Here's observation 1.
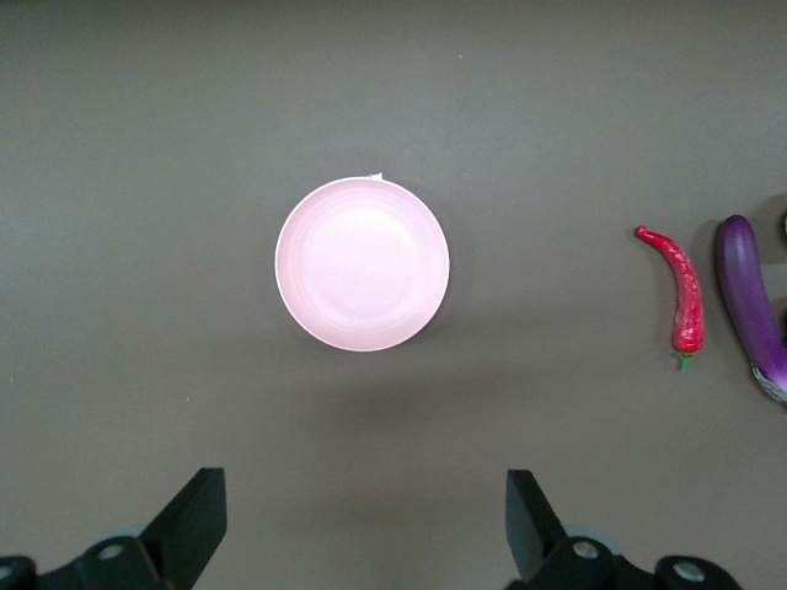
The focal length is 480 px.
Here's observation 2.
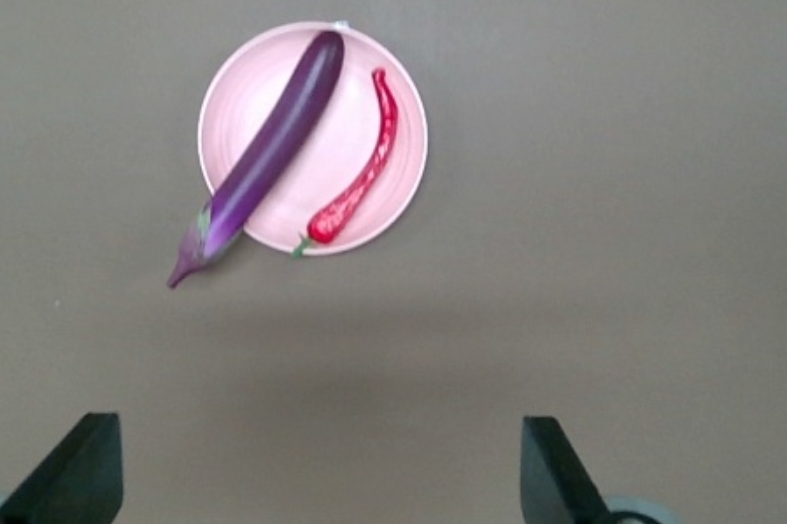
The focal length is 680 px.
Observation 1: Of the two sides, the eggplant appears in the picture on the right.
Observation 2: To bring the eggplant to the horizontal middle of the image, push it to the right.
